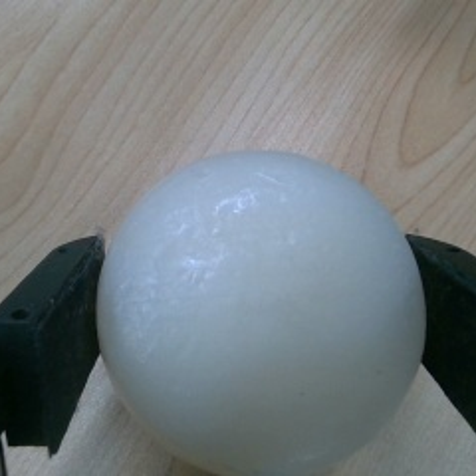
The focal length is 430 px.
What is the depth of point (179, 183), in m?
0.082
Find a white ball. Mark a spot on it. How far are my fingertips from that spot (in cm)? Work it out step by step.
Where the fingertips would meet: at (243, 266), depth: about 11.4 cm
White ball: at (262, 306), depth: about 7.1 cm
Ahead = object depth - fingertip depth = 7.1 - 11.4 = -4.3 cm
Right of the fingertips: about 0.0 cm
Down from the fingertips: about 0.4 cm
Distance = sqrt(ahead^2 + right^2 + down^2) = sqrt((-4.3)^2 + 0.0^2 + 0.4^2) = 4.3 cm
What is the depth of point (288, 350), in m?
0.069
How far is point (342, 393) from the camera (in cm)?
7.1
